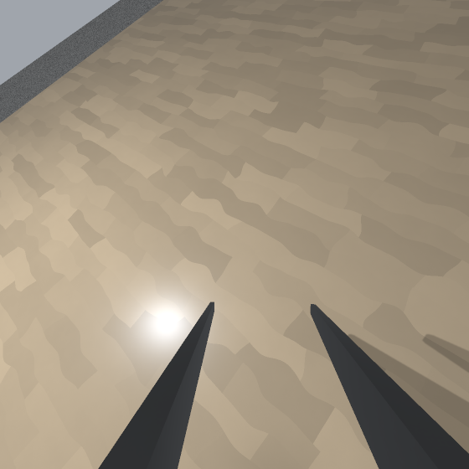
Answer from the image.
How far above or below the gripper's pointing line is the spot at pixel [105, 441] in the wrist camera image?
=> down 17.1 cm
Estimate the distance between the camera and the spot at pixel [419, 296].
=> 22.6 cm
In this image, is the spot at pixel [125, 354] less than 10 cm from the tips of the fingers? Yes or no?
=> no
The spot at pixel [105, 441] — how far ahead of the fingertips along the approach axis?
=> 4.5 cm
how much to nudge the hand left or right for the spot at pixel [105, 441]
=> left 14.9 cm
